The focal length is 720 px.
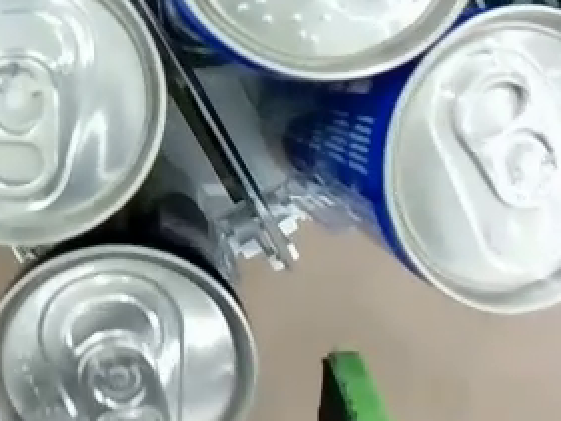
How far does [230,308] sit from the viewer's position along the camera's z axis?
13.0cm

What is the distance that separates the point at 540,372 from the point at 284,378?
4.51 inches

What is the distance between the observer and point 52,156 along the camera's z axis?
11.9 centimetres

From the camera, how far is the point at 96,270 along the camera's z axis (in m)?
0.124

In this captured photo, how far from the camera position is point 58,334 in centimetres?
12.7

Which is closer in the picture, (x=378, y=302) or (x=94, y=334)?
(x=94, y=334)

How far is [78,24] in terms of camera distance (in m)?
0.116

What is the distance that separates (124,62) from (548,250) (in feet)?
0.268

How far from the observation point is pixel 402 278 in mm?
276

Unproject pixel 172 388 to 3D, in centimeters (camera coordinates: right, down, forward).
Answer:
(-2.0, 3.4, 13.4)

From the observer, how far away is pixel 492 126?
0.115 meters

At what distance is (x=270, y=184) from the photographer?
0.248 m

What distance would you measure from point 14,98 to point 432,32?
2.77 inches

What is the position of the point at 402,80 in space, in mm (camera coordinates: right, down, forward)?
(19, -20, 110)

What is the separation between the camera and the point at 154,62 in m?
0.120

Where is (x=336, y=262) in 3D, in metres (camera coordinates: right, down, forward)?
(0.021, 0.019, 0.269)

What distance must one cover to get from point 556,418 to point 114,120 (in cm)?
26.6

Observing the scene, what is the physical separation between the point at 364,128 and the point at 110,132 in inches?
1.70
